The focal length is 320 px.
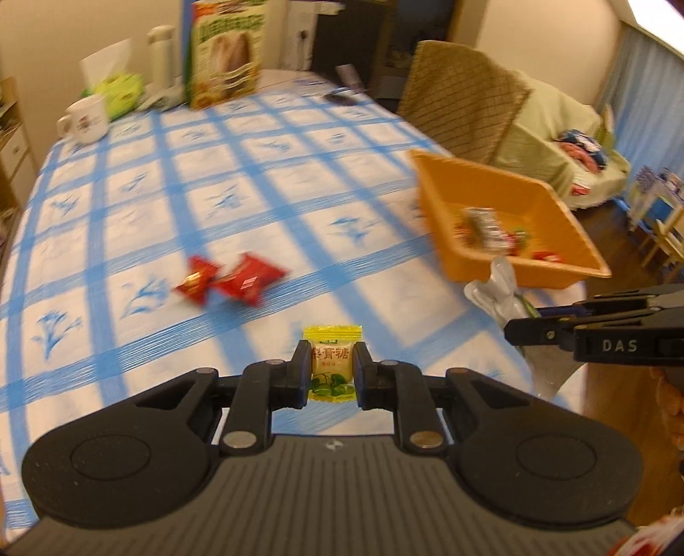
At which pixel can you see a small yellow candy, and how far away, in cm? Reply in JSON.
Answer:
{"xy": [332, 364], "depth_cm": 14.5}

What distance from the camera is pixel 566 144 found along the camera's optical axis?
83.16 inches

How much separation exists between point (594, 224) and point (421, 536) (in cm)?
328.8

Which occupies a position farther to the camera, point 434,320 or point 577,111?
point 577,111

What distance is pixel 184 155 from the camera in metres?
0.449

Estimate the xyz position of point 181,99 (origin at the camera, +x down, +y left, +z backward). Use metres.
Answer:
(-0.379, 0.337, -0.579)

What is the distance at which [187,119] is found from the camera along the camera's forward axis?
54.6 cm

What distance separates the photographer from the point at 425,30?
237.4 centimetres

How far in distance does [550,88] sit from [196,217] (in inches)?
111.15

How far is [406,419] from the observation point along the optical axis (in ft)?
0.221

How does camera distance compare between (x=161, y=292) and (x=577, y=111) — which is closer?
(x=161, y=292)

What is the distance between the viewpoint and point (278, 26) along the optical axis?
108.1 centimetres

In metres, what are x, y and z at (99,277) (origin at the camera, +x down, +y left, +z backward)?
(0.007, 0.249, -0.275)

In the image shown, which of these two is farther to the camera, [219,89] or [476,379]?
[219,89]

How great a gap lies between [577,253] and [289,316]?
16.36 inches

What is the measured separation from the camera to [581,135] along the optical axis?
6.711 feet

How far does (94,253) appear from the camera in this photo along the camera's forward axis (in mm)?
294

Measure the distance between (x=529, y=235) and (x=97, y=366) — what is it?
1.849 feet
